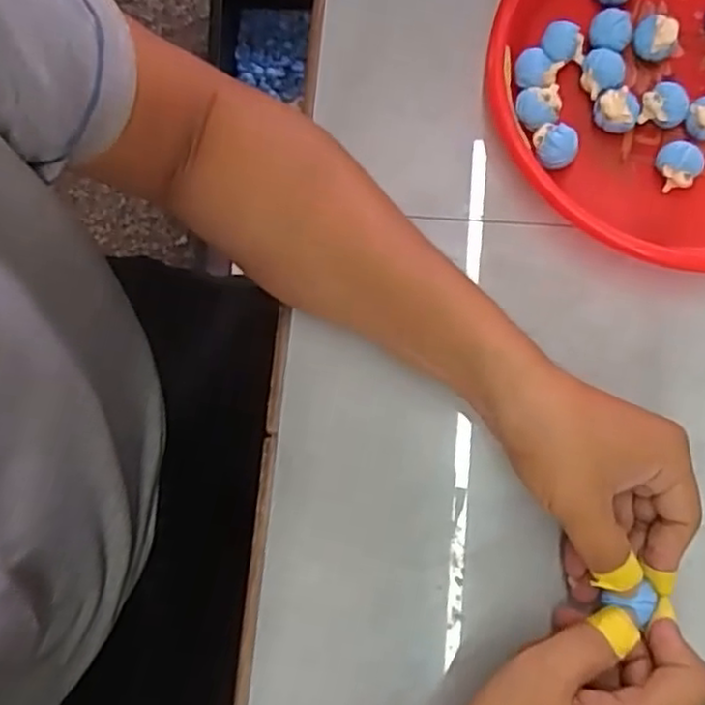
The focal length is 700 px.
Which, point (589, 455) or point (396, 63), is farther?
point (396, 63)

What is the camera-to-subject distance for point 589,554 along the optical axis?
33.8 centimetres

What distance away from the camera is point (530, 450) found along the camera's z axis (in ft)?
1.120

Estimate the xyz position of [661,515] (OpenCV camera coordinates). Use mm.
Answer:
(160, 83, 347)

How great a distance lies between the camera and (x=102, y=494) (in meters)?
0.464

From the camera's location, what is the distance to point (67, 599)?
454 mm

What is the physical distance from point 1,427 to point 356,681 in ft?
0.748

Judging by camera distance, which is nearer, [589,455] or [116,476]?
[589,455]

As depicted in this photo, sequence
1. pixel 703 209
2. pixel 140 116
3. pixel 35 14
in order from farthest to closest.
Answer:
pixel 703 209 > pixel 140 116 > pixel 35 14

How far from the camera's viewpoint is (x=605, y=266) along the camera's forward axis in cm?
42.0

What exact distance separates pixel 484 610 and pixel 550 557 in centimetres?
4.8

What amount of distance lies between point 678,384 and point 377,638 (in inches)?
9.08

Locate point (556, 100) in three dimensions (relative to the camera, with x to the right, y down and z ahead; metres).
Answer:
(0.128, -0.158, 0.415)

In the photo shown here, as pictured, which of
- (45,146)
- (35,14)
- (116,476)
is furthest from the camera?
(116,476)

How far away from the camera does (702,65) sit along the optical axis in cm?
43.2

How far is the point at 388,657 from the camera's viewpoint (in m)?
0.401

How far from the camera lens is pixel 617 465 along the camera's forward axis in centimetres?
33.2

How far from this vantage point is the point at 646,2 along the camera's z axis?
1.446ft

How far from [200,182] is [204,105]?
0.041 meters

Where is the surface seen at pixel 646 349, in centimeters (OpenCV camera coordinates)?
(18.1, -0.2, 40.9)

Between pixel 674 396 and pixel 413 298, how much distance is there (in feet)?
0.572

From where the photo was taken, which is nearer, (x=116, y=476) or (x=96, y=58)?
(x=96, y=58)
